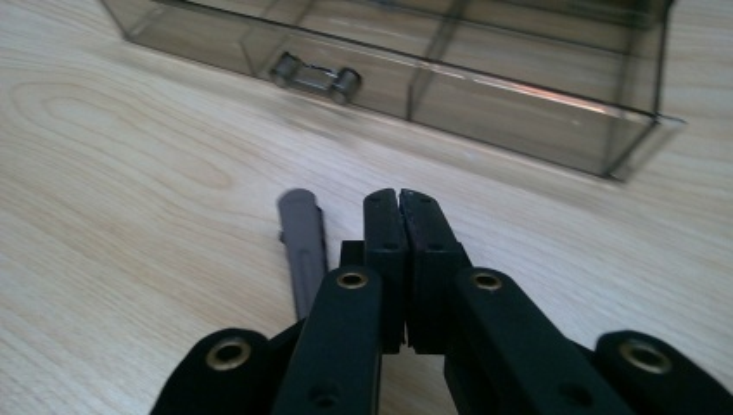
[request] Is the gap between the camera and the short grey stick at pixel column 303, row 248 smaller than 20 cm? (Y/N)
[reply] Y
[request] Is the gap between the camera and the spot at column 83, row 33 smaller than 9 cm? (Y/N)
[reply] N
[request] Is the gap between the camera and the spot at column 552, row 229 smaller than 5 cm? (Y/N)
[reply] N
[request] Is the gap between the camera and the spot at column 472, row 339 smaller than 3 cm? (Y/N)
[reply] N
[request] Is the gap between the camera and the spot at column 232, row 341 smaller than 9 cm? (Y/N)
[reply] Y
